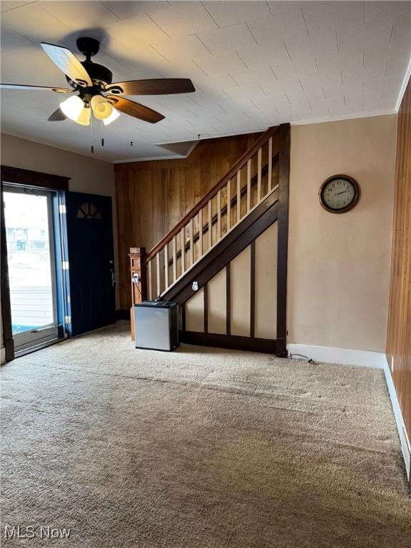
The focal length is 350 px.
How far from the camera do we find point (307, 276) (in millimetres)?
4035

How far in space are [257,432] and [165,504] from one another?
92cm

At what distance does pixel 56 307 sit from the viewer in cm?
505

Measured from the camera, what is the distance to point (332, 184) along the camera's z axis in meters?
3.80

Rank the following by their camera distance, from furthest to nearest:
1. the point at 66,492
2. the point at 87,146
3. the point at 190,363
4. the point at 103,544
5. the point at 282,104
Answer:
the point at 87,146
the point at 190,363
the point at 282,104
the point at 66,492
the point at 103,544

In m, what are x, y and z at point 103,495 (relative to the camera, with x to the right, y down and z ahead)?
(-0.58, 1.25, 2.01)

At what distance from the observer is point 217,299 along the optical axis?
458cm

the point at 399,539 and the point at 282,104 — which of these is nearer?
the point at 399,539

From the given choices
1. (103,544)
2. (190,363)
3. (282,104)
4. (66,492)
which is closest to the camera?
(103,544)

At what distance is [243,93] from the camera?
3.06 m

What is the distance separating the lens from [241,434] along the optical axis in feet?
8.52

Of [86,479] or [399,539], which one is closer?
[399,539]

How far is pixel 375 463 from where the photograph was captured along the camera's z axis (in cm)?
227

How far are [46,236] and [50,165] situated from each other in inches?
37.1

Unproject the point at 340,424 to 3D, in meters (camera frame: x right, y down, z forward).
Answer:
(1.04, 1.16, 2.73)

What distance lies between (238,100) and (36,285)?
138 inches

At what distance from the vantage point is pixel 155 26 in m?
2.04

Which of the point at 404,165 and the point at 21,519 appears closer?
the point at 21,519

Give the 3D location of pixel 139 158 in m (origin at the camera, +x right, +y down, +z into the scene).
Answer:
(-1.06, -1.86, 5.68)

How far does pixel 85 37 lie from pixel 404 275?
2735 mm

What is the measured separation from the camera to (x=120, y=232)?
6055mm

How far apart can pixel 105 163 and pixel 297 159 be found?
3.27 m

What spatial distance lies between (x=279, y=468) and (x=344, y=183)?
2843mm
